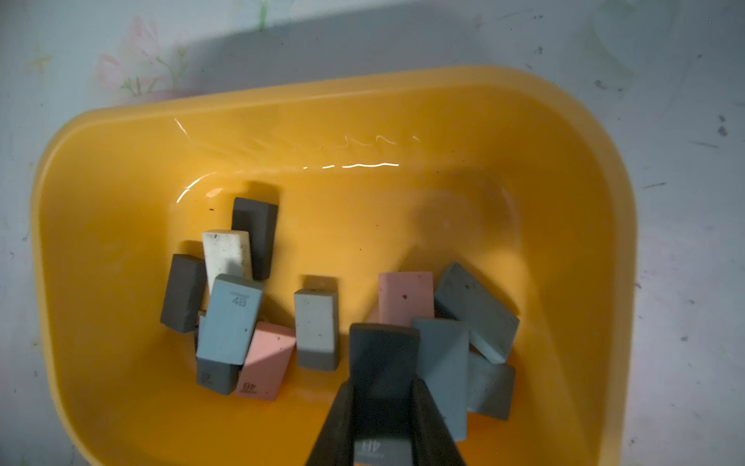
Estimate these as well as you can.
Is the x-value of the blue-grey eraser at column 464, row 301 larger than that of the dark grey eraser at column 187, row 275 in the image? yes
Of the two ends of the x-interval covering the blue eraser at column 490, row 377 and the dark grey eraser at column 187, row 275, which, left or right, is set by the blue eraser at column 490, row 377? right
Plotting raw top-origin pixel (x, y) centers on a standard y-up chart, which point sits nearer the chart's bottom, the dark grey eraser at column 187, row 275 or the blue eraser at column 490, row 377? the dark grey eraser
